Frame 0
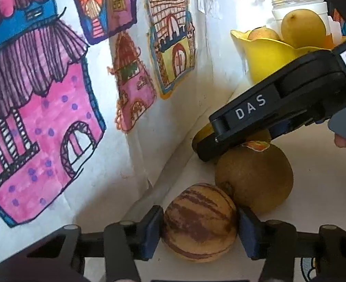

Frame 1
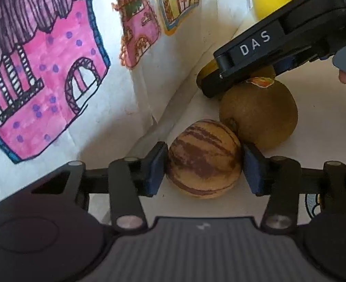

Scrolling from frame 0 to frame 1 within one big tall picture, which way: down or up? down
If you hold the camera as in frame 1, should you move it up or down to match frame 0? up
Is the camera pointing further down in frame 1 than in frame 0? yes
